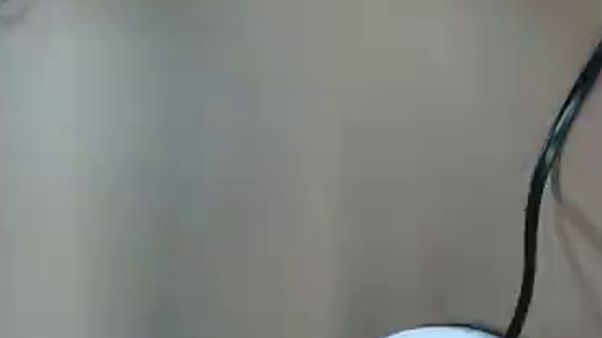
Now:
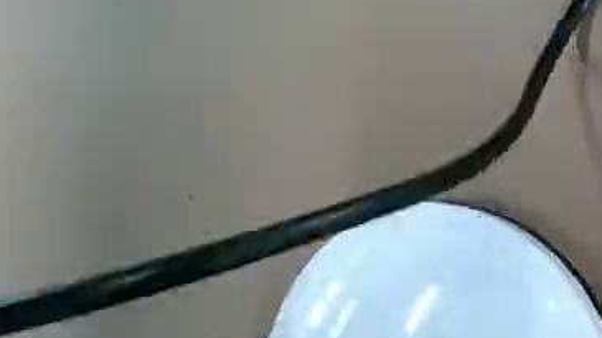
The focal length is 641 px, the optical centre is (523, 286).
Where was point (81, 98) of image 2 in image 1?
[138, 213]
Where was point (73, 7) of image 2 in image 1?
[129, 135]
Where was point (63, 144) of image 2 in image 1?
[124, 253]
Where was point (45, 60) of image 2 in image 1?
[107, 180]
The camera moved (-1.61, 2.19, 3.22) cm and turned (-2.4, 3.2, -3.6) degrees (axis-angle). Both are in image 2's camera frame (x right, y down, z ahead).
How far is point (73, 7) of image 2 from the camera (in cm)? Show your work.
Same point in image 1: (129, 135)
Lens distortion: small
Without the rotation = (129, 135) rotated by (2.4, -3.2, 3.6) degrees = (85, 73)
Parallax in y = 73 − 7 = 66 px
Pixels from centre = 73 − 286 = -213 px
Depth = (focal length × move down − pixels from centre × move ahead) ÷ parallax = (641 × 2.19 − (-213) × 3.22) ÷ 66 = (1403.79 − (-685.86)) ÷ 66 = 2089.65 ÷ 66 = 31.7 cm
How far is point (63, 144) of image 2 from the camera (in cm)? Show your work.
Same point in image 1: (124, 253)
Lens distortion: small
Without the rotation = (124, 253) rotated by (2.4, -3.2, 3.6) degrees = (75, 197)
Parallax in y = 197 − 144 = 53 px
Pixels from centre = 197 − 286 = -89 px
Depth = (focal length × move down − pixels from centre × move ahead) ÷ parallax = (641 × 2.19 − (-89) × 3.22) ÷ 53 = (1403.79 − (-286.58)) ÷ 53 = 1690.37 ÷ 53 = 31.9 cm
